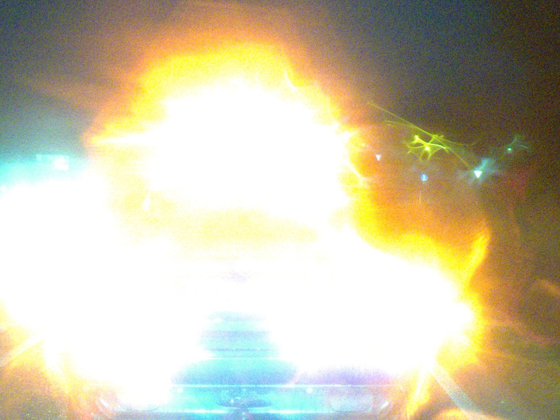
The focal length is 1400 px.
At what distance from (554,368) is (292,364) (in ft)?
15.4

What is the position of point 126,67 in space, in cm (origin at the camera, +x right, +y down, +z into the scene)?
(-72, -66, 650)

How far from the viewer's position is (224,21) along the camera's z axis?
6.40m

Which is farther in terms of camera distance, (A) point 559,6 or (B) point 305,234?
(A) point 559,6

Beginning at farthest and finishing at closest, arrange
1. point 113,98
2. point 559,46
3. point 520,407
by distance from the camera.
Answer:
point 559,46 > point 520,407 > point 113,98

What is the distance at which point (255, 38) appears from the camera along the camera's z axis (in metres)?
6.51

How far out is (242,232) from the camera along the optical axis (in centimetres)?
643

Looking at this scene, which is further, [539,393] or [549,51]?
[549,51]

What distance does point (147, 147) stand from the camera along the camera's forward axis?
6.59 m

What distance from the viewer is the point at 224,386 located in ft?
20.8

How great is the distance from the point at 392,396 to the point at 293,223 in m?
0.91

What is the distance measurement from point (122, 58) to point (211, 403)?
5.28ft

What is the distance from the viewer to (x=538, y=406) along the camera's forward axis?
29.9 feet

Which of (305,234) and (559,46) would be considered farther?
(559,46)

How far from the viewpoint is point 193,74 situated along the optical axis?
639cm

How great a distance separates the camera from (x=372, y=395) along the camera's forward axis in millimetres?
6372

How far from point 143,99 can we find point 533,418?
3.81m

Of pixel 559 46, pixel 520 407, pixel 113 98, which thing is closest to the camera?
pixel 113 98

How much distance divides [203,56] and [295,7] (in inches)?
18.8

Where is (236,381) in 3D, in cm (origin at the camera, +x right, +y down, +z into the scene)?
(-20, 77, 634)

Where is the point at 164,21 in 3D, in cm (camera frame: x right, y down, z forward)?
(-53, -86, 639)

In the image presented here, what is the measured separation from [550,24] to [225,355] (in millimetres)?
33766

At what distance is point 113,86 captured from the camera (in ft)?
21.0
